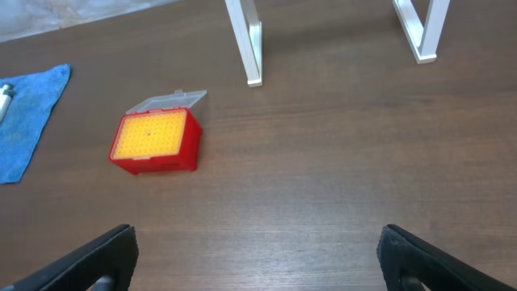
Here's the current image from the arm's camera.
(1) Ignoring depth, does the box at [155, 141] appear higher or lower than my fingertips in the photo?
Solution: In the photo, the box at [155, 141] appears higher than the fingertips.
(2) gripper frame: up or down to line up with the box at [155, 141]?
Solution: In the gripper's frame, the vertical direction toward the box at [155, 141] is down.
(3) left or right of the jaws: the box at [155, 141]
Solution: For alignment with the box at [155, 141], the direction of travel is left.
